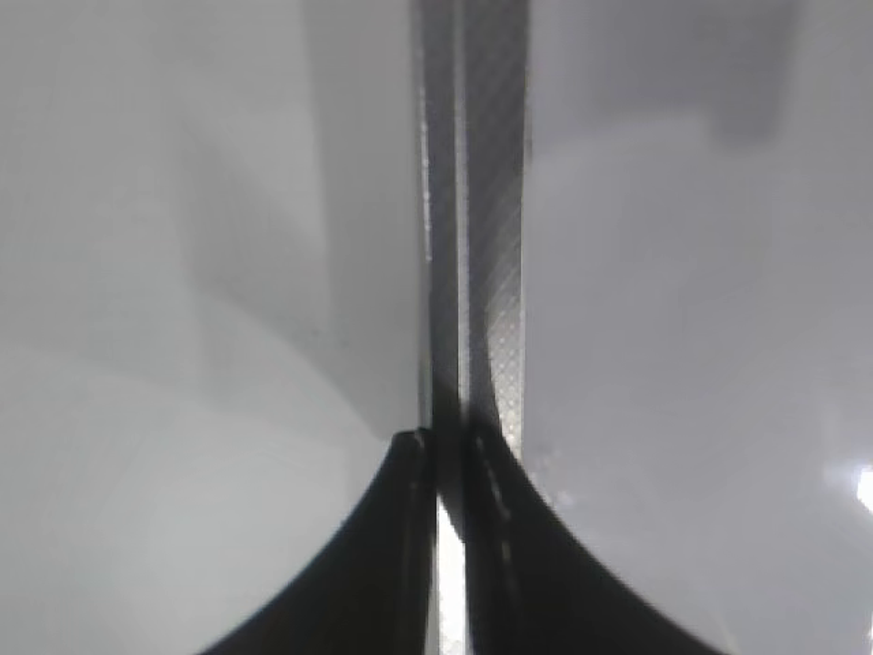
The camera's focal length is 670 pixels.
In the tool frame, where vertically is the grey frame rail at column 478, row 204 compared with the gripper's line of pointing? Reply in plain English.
Go 5.4 cm up.

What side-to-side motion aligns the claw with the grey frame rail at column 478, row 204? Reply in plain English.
0.4 cm to the right, roughly.

